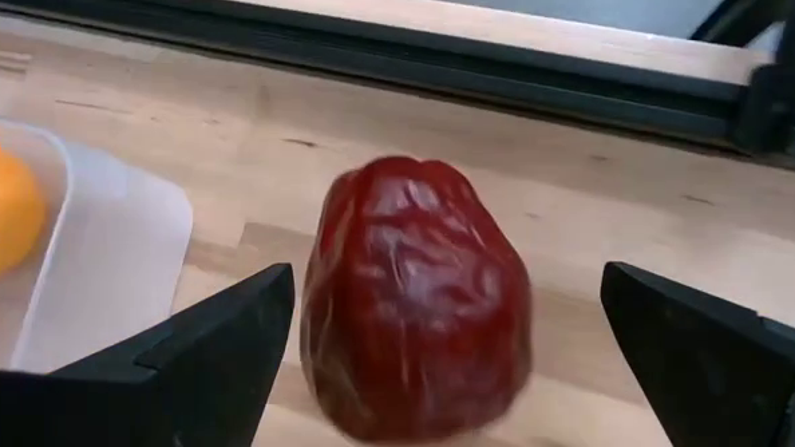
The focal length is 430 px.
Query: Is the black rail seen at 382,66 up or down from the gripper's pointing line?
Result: Up.
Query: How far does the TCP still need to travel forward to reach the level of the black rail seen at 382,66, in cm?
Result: About 9.6 centimeters.
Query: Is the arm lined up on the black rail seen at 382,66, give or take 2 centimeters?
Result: No.
